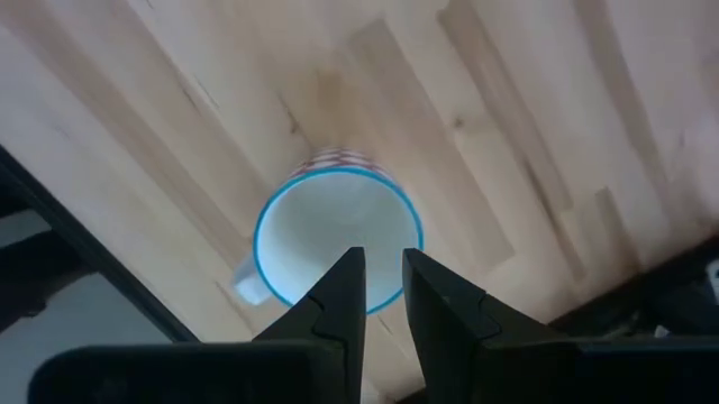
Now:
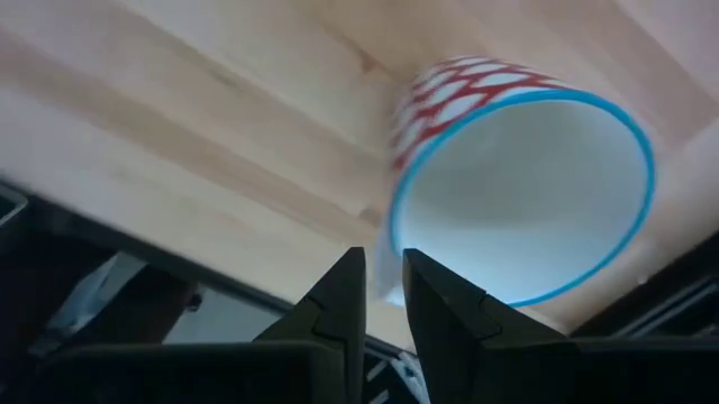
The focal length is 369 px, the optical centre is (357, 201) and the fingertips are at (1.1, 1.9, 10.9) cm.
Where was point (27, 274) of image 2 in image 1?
out of view
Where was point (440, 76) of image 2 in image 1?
[329, 155]
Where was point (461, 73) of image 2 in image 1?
[340, 158]
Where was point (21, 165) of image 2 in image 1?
out of view
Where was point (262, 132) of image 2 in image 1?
[199, 145]
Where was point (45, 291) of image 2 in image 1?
out of view
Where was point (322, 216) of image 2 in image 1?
[218, 229]
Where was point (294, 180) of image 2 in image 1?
[208, 191]
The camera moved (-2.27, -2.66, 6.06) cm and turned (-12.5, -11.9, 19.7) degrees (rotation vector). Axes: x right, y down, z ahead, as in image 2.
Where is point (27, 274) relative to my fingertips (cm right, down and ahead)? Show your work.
Match in image 1: out of view, so can't triangulate
Depth by eye: about 23.4 cm
Right of the camera: about -21.2 cm
Down from the camera: about 4.7 cm
From the fingertips = (right, down, depth) - fingertips = (-21.2, 4.7, 23.4) - (1.1, 1.9, 10.9) = (-22.3, 2.8, 12.5) cm
Between the fingers? no
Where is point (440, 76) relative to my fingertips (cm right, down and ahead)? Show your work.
Match in image 1: (329, 155)
Lens distortion: small
Without the rotation = (329, 155) rotated by (12.5, 11.9, -19.7) degrees = (376, 70)
Disparity in x = 376 - 440 = -64 px
Pixels from centre = 376 - 357 = 19 px
Depth = (focal length * move right - pixels from centre * move ahead) / disparity = (369 * (-2.27) - 19 * 6.06) / (-64) = (-837.63 - 115.14) / (-64) = -952.77 / (-64) = 14.9 cm
Right of the camera = (x - centre x) * depth / focal length = (440 - 357) * 14.9 / 369 = 3.4 cm
Down from the camera = (y - centre y) * depth / focal length = (76 - 201) * 14.9 / 369 = -5.0 cm
From the fingertips = (right, down, depth) - fingertips = (3.4, -5.0, 14.9) - (1.1, 1.9, 10.9) = (2.3, -6.9, 4.0) cm
Between the fingers? no
